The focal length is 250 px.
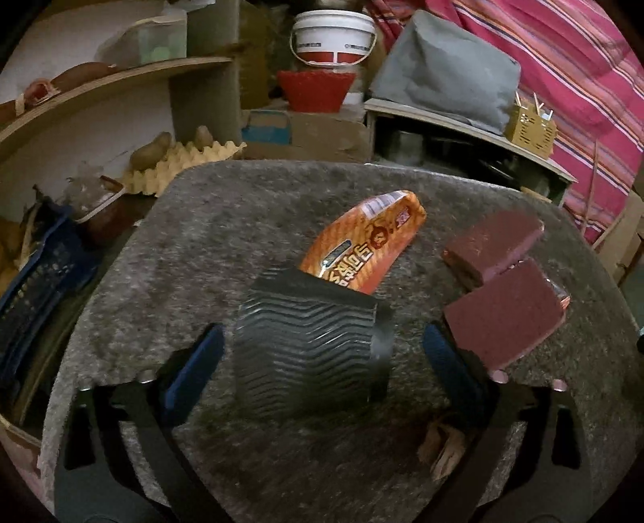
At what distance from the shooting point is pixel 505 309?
13.6 centimetres

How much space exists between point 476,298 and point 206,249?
0.752ft

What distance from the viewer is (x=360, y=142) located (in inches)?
21.94

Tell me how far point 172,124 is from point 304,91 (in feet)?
1.467

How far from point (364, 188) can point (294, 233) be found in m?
0.118

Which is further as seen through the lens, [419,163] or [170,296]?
[419,163]

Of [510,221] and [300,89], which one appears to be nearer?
[510,221]

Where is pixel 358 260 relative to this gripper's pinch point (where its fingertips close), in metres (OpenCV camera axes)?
(0.030, -0.031, 0.072)

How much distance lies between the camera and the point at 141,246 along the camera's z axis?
21.3cm

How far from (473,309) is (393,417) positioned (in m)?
0.093

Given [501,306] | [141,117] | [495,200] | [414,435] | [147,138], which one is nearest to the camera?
[414,435]

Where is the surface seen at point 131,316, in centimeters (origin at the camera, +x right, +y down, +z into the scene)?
(-15.3, 4.8, 15.2)

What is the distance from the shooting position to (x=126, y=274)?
0.182 metres

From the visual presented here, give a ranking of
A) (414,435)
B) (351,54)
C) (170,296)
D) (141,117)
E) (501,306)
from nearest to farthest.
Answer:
(414,435)
(501,306)
(170,296)
(141,117)
(351,54)

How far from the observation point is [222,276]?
0.191 metres

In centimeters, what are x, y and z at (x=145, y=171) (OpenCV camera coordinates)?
(-44.9, -21.5, 49.0)

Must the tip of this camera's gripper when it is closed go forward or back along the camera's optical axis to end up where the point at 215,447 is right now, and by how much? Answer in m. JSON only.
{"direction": "back", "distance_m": 0.032}

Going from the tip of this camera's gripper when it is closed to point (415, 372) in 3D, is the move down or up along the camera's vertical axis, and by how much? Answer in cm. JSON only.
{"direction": "down", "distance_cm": 4.1}

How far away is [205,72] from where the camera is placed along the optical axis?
19.45 inches

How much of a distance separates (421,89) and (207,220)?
79.9 cm

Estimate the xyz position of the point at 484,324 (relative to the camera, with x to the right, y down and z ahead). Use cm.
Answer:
(11.3, 4.7, 14.1)

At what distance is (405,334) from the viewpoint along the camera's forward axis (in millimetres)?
162

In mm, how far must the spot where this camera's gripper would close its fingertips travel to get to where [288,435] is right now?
69

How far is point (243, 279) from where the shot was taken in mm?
191

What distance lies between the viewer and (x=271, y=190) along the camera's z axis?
28.2cm

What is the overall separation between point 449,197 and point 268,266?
25.5 centimetres
